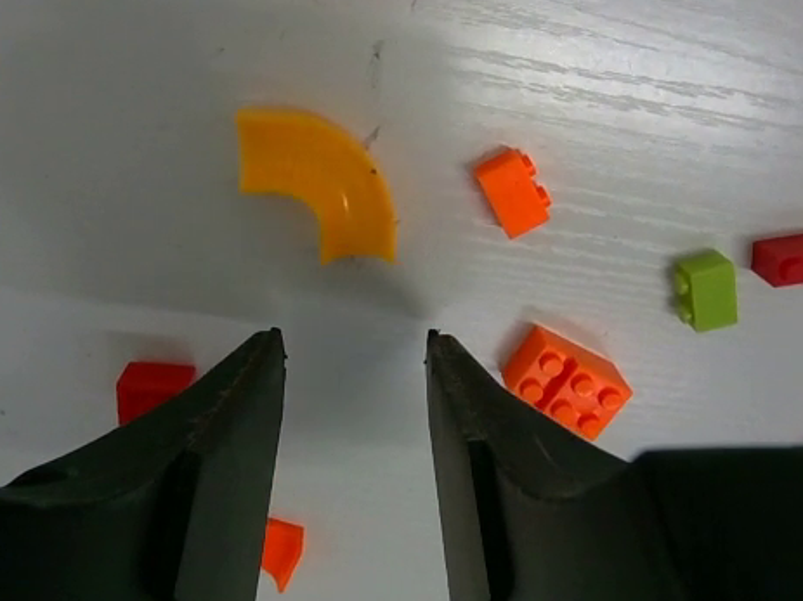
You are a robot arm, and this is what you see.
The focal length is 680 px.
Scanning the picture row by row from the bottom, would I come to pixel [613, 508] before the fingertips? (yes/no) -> yes
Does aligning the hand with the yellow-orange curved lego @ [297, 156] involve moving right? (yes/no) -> no
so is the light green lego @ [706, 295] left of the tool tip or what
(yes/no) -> no
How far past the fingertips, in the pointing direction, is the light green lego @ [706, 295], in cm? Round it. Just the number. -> 1
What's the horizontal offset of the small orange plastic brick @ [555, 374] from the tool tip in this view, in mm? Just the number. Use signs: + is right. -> 46
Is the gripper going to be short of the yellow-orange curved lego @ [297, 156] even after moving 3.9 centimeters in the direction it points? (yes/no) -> no
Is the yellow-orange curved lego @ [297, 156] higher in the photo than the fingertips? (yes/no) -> yes
